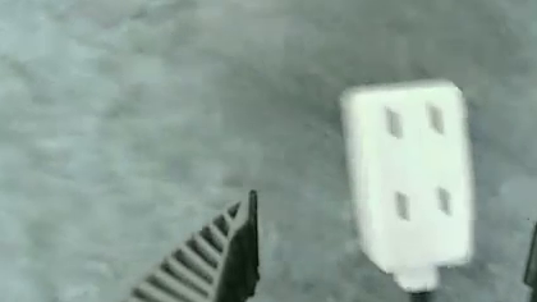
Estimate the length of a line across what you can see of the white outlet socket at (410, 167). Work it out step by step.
Actual span: about 5.8 cm
Endpoints: (400, 84), (425, 289)
Span in pixels = sqrt((425 - 400)^2 + (289 - 84)^2) = 207 px
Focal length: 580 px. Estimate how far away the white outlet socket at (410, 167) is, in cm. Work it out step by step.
Distance = focal length * actual span / span in pixels = 580 * 5.8 / 207 = 16.3 cm
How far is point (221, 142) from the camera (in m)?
0.17
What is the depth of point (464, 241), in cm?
15.6
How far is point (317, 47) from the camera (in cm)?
16.9
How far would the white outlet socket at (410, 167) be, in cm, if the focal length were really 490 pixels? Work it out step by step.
Distance = focal length * actual span / span in pixels = 490 * 5.8 / 207 = 13.7 cm
